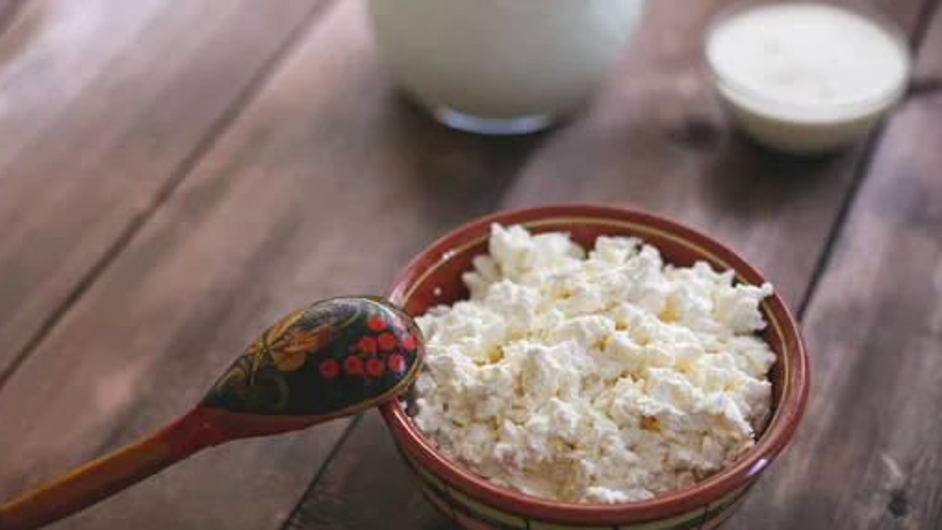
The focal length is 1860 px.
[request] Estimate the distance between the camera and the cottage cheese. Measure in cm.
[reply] 60.7 cm
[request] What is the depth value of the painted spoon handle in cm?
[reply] 61.0 cm
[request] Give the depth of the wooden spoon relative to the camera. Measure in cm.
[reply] 60.1 cm
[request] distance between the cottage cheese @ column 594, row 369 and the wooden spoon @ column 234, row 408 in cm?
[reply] 11.8 cm
